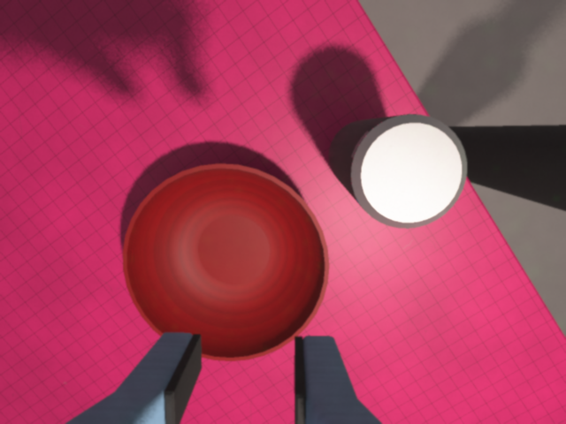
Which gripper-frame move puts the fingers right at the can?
Roughly 60 millimetres right, 40 millimetres up and 90 millimetres forward.
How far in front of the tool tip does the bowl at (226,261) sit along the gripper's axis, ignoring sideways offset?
I'd say 224 millimetres.
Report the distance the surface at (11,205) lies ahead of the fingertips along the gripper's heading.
Around 228 millimetres to go.
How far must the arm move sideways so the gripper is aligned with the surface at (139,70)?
Roughly 104 millimetres left.
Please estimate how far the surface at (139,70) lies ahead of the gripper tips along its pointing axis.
The surface at (139,70) is 224 millimetres ahead.
